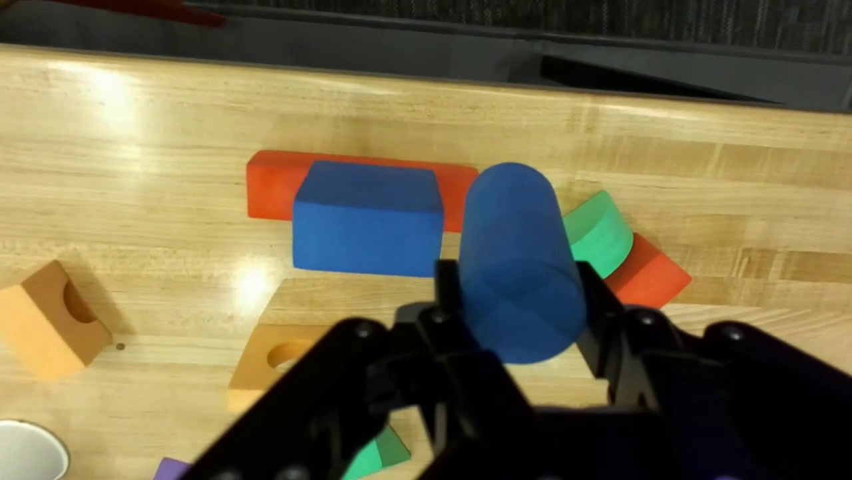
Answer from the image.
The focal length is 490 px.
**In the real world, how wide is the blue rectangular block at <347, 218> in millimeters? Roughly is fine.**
72

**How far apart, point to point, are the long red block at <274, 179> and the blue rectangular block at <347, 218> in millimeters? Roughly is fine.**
88

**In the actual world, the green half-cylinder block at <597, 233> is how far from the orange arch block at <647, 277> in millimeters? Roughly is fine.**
52

